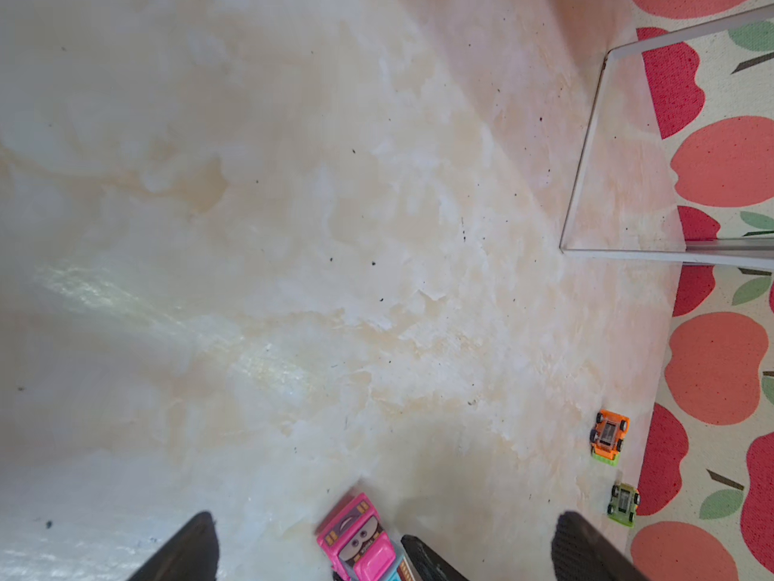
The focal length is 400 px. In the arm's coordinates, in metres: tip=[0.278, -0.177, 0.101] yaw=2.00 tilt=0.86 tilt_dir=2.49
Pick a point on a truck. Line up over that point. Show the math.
Truck: pixel (363, 555)
Spot straight below the gripper: (228, 421)
Offset right in the picture ≈ 0.052 m
Offset up in the picture ≈ -0.070 m
Picture right, in the arm's axes = (cos(yaw), sin(yaw)) = (cos(2.00), sin(2.00)) = (-0.416, 0.909)
Picture up, in the arm's axes = (-sin(yaw), cos(yaw)) = (-0.909, -0.416)
Move = offset right × picture right + offset up × picture up = 0.052 × (-0.416, 0.909) + (-0.070) × (-0.909, -0.416) = (0.042, 0.076) m
Goal = tip + move = (0.278, -0.177) + (0.042, 0.076) = (0.320, -0.101) m
Length of the move = √(0.042² + 0.076²) = 0.087 m
Lined up before the move (within 0.02 m)? 0.087 ≥ 0.02, so no
